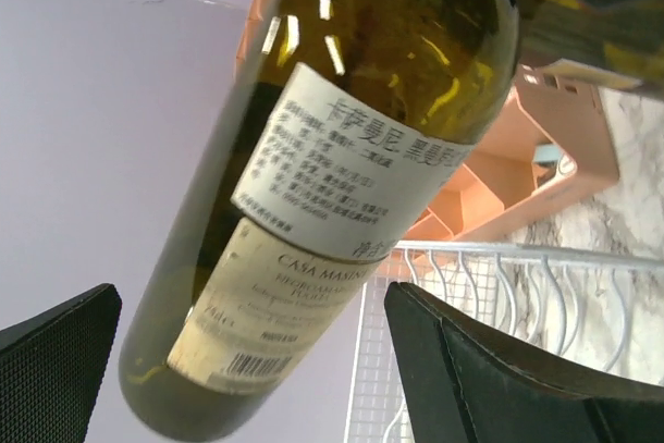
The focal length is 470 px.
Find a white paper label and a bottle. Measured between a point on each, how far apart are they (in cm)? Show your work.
White paper label: at (346, 175), depth ≈ 12.3 cm
Bottle: at (368, 94), depth ≈ 11.3 cm
Gap across the image ≈ 1.9 cm
Depth gap = 12.3 - 11.3 = 1.0 cm
Straight-line distance = √(gap across the image² + depth gap²) = √(1.9² + 1.0²) = 2.1 cm
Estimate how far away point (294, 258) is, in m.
0.140
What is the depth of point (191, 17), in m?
0.742
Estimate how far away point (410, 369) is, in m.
0.129
